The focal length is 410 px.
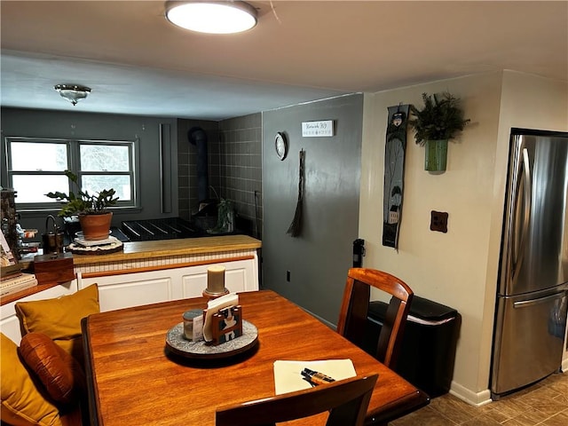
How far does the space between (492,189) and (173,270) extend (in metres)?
2.04

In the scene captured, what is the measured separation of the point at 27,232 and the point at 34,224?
3.25m

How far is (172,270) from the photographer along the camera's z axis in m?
2.66

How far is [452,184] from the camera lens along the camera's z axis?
268cm

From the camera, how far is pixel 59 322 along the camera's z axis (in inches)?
79.0

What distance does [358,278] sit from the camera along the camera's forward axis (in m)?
1.97

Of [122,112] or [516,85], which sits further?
[122,112]

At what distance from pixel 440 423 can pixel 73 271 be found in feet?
7.65

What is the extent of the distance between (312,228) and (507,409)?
85.1 inches

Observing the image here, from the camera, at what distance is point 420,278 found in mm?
2945

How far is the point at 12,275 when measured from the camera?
6.77 feet

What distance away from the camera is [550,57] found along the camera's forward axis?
208cm

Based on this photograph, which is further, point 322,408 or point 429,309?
point 429,309

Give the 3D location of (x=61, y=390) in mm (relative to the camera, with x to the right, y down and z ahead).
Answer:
(-846, 677, 1563)

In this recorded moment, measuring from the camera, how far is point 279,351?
61.4 inches

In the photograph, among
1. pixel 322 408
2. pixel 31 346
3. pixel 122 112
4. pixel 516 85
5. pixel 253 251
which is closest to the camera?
pixel 322 408

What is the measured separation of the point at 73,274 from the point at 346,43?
1.88m

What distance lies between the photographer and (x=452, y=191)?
8.81 ft

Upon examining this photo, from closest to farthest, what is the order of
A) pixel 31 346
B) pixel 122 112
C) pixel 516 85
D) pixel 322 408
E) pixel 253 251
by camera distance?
pixel 322 408 → pixel 31 346 → pixel 516 85 → pixel 253 251 → pixel 122 112

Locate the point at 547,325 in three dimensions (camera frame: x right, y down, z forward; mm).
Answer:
(1822, 777, 2844)

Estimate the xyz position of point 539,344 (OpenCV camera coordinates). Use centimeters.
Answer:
(176, 91, 283)

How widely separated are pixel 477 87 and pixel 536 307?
59.6 inches

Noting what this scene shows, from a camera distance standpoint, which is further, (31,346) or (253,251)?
(253,251)
